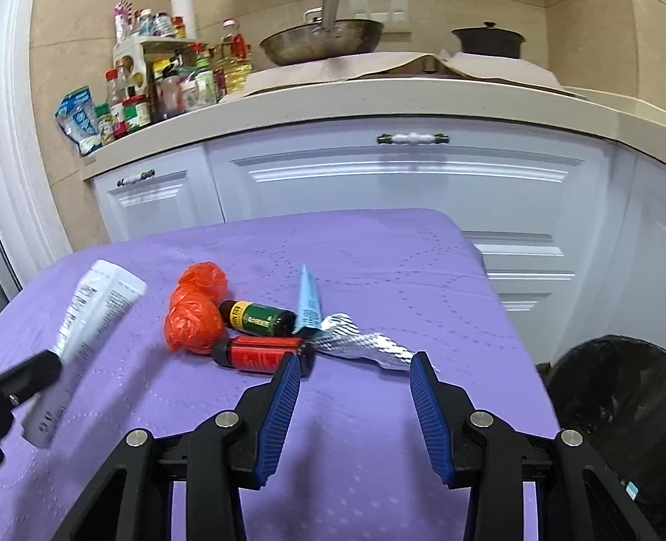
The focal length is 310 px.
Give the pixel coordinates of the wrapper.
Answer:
[87,326]

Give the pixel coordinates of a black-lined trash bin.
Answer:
(633, 437)

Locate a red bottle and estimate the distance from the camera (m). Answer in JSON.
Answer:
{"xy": [256, 353], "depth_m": 0.182}

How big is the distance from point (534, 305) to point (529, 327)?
0.233ft

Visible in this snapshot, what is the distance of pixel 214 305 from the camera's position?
0.21 meters

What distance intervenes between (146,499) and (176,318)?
6.43 inches

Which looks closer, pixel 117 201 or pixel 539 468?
pixel 539 468

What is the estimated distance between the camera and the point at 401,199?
536 mm

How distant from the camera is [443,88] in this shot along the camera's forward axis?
400 millimetres

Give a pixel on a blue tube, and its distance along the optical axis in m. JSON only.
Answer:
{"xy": [308, 305], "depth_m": 0.216}

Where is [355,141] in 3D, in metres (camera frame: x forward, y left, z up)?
(0.490, -0.035, 0.217)

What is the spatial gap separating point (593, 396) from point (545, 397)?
24.1 cm

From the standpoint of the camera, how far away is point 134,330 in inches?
9.75

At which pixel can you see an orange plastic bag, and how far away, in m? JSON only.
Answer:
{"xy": [193, 315], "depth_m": 0.199}

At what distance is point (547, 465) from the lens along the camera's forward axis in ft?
0.18

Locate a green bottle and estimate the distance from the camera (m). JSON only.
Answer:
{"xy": [259, 318], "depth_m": 0.208}

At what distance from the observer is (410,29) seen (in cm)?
74.9

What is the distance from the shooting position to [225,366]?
19.9 cm

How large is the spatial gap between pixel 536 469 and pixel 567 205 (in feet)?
1.97

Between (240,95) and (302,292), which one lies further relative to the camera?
(240,95)

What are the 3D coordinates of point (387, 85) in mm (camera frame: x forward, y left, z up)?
(416, -79, 287)

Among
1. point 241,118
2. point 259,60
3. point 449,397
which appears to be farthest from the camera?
point 259,60

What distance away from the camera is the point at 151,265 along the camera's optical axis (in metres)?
0.35
